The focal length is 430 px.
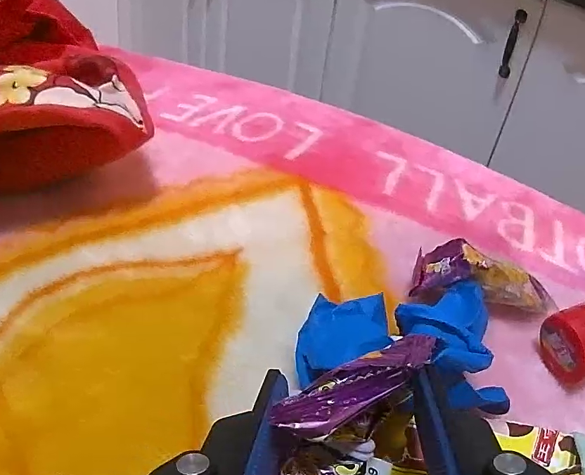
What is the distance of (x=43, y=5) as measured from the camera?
218 millimetres

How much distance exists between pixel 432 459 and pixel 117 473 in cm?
10.6

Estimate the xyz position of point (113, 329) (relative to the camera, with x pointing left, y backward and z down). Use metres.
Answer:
(0.077, -0.170, 0.037)

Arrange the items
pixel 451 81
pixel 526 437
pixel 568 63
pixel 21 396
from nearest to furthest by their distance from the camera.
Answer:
pixel 526 437, pixel 21 396, pixel 568 63, pixel 451 81

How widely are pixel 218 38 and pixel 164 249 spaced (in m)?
0.987

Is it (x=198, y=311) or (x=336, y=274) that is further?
(x=336, y=274)

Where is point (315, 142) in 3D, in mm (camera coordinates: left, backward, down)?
(-15, -301, -67)

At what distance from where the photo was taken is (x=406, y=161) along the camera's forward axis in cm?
29.5

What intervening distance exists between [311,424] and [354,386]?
0.052 feet

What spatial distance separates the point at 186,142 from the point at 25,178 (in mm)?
112

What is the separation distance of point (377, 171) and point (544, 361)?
0.160 metres

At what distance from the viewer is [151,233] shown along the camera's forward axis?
0.216 meters

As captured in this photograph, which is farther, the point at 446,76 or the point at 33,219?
the point at 446,76

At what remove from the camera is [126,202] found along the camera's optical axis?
0.234 metres

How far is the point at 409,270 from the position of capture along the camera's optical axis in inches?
8.30

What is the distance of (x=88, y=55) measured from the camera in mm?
235

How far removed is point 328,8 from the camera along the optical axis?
0.804 m

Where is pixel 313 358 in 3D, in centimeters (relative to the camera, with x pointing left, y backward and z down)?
(-0.7, -14.3, 4.1)

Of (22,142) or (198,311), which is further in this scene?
(22,142)

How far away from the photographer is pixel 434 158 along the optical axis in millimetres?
306

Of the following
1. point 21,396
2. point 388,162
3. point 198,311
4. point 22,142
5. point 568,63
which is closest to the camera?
point 21,396

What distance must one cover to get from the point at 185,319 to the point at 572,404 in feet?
0.579

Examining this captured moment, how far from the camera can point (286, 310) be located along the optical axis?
18.6 cm
